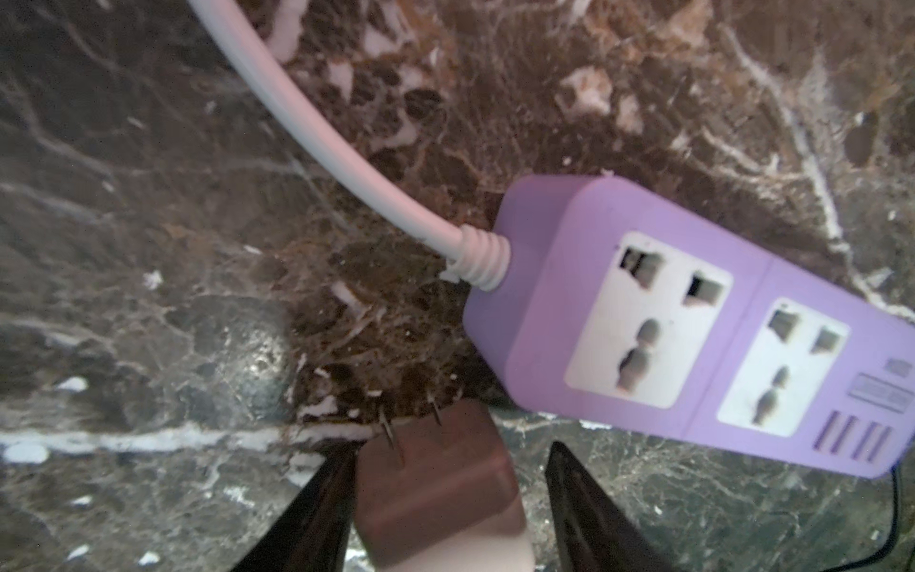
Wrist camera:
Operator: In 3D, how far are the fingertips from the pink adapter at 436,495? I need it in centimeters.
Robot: about 2.0 cm
